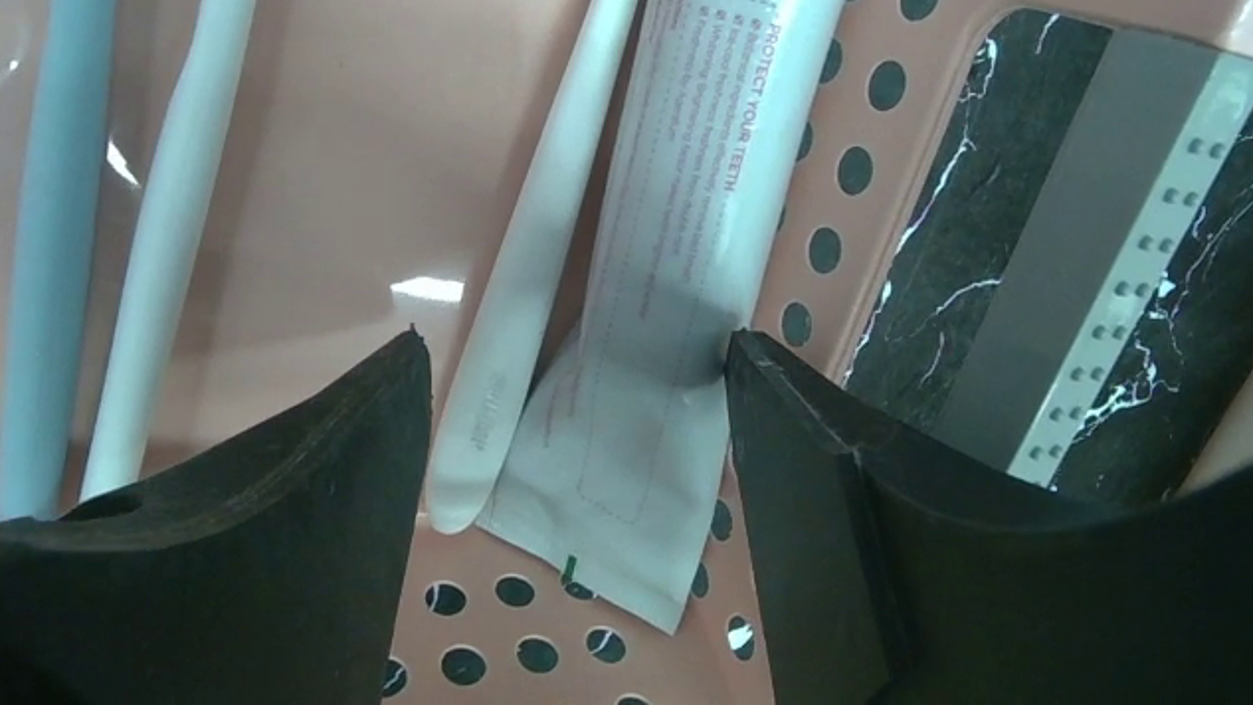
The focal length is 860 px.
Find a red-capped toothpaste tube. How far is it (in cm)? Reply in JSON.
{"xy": [604, 496], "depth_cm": 17.1}
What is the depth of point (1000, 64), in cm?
19.6
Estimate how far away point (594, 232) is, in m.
0.164
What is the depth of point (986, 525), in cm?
5.9
